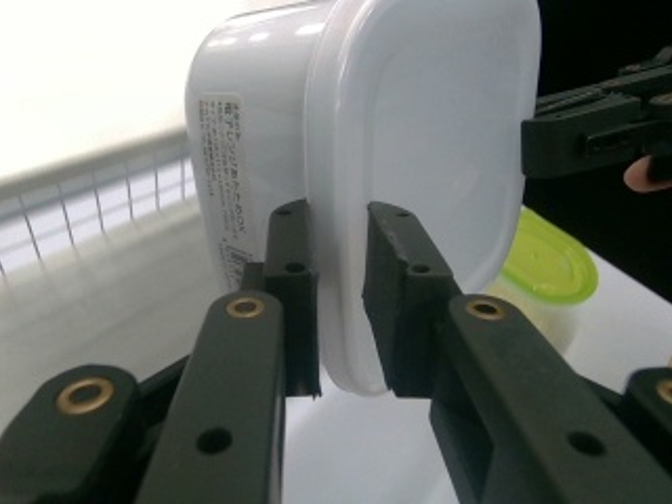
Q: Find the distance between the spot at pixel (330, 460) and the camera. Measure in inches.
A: 11.5 inches from the camera.
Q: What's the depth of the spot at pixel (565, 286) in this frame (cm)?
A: Depth: 45.6 centimeters.
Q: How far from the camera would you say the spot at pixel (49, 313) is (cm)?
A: Estimated at 29.3 centimeters.
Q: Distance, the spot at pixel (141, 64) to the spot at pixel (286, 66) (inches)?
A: It comes to 15.8 inches.
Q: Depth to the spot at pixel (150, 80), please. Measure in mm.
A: I'd say 462 millimeters.
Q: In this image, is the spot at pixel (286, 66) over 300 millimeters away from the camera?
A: no
